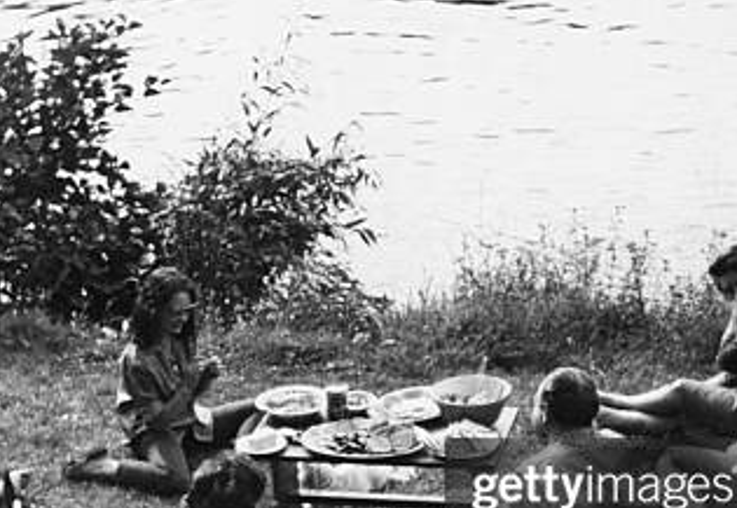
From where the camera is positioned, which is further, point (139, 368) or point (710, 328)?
point (710, 328)

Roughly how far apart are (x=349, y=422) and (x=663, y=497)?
215 centimetres

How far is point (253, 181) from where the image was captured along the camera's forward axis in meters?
25.3

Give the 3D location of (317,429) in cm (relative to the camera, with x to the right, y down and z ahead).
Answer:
(-23, 77, 1670)

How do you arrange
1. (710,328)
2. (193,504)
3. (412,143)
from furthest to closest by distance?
(412,143), (710,328), (193,504)

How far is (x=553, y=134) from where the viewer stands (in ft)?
117

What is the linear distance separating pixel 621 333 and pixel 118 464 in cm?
500

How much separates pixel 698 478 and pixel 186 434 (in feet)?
9.80

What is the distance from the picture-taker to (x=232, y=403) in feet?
61.1

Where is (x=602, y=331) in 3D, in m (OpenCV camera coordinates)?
(1.37, 0.45, 22.31)

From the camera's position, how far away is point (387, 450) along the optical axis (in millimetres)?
16175

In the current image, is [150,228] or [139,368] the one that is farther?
[150,228]

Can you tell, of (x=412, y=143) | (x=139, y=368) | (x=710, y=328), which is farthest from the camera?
(x=412, y=143)

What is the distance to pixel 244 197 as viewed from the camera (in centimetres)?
2524

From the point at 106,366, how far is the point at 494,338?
2255 mm

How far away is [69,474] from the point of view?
18384 millimetres

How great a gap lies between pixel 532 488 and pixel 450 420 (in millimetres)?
2897

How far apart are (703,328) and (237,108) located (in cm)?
1483

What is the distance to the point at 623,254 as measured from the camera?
29100 millimetres

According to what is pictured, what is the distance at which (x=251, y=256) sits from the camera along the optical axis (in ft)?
80.9

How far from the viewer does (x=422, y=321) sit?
2274cm

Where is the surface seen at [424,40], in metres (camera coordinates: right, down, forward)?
(0.60, -2.27, 40.73)

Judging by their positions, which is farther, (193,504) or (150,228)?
(150,228)
